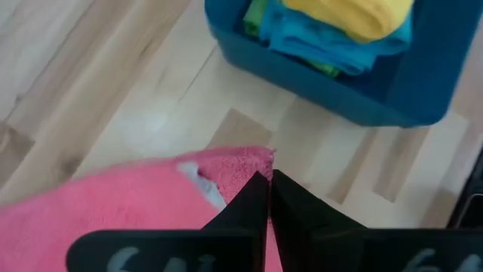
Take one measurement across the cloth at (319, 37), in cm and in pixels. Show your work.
True span ≈ 11.4 cm
Edge pixels: (259, 31), (408, 47)
Span in the image = sqrt((408 - 259)^2 + (47 - 31)^2) = 150 px
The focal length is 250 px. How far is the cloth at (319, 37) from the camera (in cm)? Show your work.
Distance = focal length * true span / span in the image = 250 * 11.4 / 150 = 19.0 cm
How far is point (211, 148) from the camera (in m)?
0.221
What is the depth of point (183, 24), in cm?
23.2
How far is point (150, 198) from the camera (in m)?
0.213
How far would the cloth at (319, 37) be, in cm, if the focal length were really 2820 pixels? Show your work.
Distance = focal length * true span / span in the image = 2820 * 11.4 / 150 = 214.3 cm
